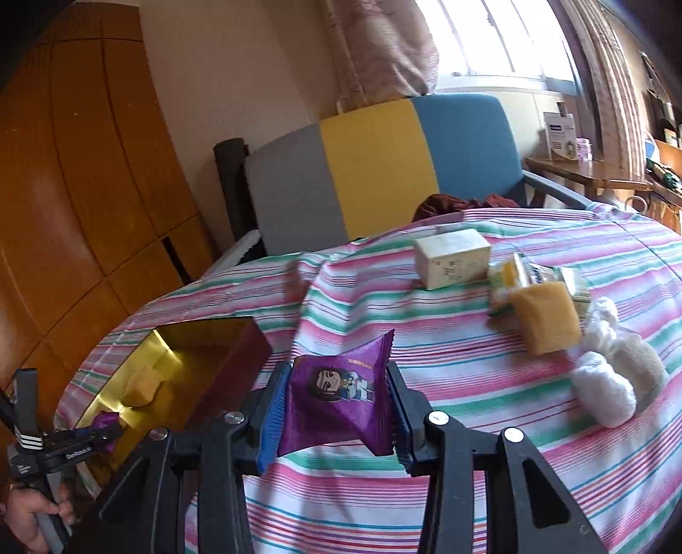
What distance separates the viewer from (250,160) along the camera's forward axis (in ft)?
3.29

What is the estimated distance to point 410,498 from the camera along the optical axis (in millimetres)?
135

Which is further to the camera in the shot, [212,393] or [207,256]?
[207,256]

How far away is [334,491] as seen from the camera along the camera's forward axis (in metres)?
0.16

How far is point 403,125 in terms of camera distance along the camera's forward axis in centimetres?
79.3

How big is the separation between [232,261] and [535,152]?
1.52 m

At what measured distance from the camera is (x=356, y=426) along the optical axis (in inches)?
3.35

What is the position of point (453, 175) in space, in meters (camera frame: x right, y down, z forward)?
(0.431, -0.443, 0.811)

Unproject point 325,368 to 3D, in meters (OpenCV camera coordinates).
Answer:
(-0.004, 0.029, 0.102)

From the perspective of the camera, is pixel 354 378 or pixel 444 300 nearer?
pixel 354 378

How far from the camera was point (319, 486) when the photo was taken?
0.16m

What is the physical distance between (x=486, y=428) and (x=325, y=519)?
0.14 metres

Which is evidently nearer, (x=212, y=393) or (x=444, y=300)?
(x=212, y=393)

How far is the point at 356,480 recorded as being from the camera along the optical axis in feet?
0.53

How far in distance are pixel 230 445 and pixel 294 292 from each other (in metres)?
0.38

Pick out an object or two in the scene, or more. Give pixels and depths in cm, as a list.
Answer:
- tray [192,337]: 39.0 cm
- green-yellow wrapped pack [512,273]: 26.1 cm
- striped tablecloth [469,375]: 20.9 cm
- white box [452,258]: 30.1 cm
- yellow sponge [548,318]: 17.8 cm

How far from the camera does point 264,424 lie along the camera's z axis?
0.246 feet

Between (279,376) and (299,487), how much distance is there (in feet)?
0.45
